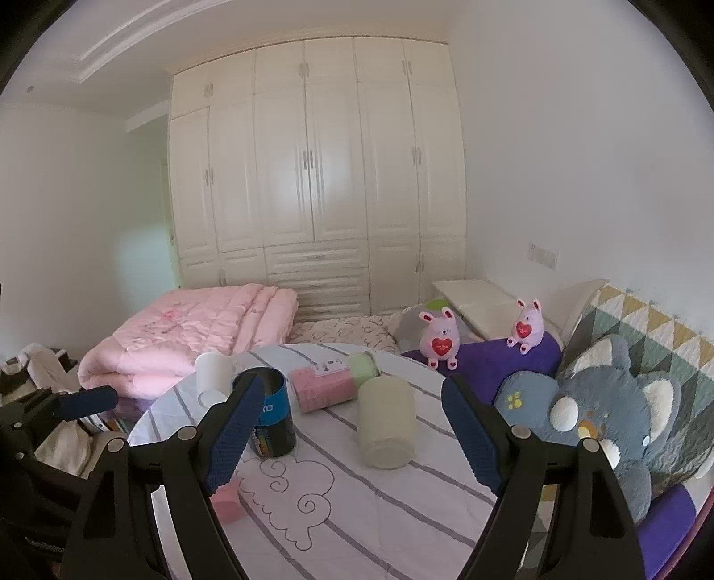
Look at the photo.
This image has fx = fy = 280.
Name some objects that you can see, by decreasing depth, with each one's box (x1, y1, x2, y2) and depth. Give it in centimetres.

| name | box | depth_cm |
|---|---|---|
| white wardrobe | [169, 37, 465, 320] | 181.0 |
| pink quilt | [78, 284, 298, 399] | 88.8 |
| purple cushion | [403, 332, 561, 404] | 71.7 |
| pink rabbit toy | [507, 299, 544, 355] | 71.3 |
| pink rabbit toy | [419, 307, 460, 370] | 70.4 |
| white paper cup | [195, 351, 237, 409] | 40.5 |
| pink bottle | [289, 352, 378, 413] | 38.4 |

